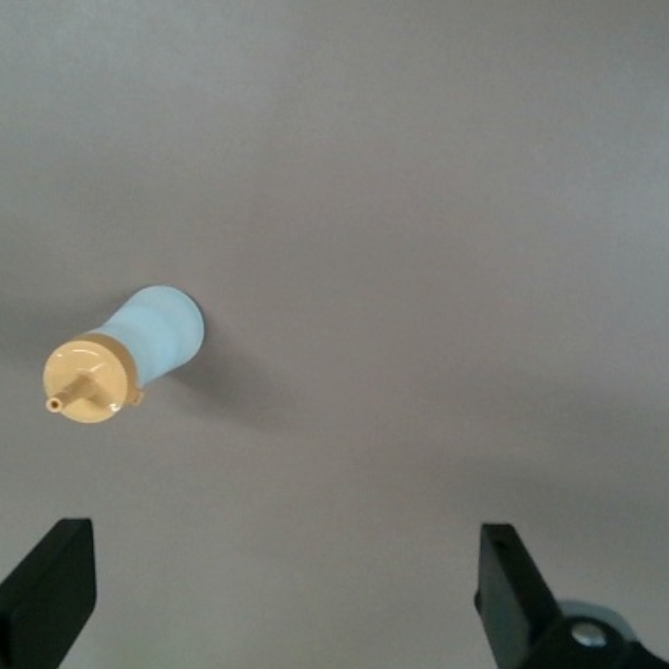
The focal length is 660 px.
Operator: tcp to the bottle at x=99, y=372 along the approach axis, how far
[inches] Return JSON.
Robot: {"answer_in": 9.1}
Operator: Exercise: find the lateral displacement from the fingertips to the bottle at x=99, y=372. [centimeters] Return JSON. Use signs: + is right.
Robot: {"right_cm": -12.9}
